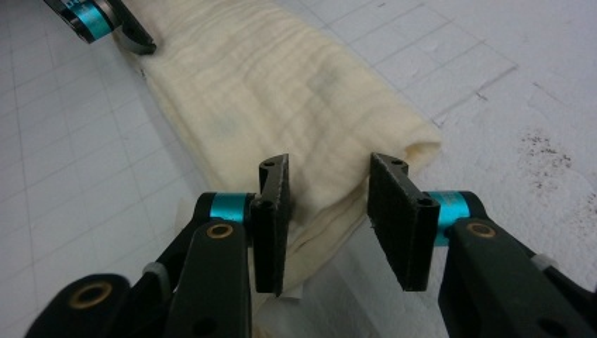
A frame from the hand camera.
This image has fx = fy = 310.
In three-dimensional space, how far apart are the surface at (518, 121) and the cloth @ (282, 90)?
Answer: 9.5 cm
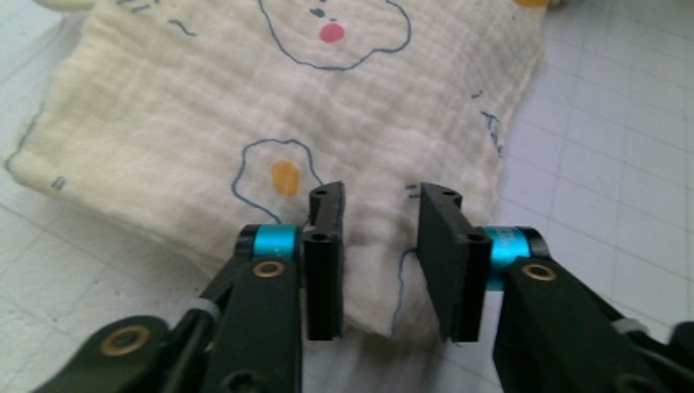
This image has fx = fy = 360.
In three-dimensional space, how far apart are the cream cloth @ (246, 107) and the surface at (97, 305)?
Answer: 7.0 cm
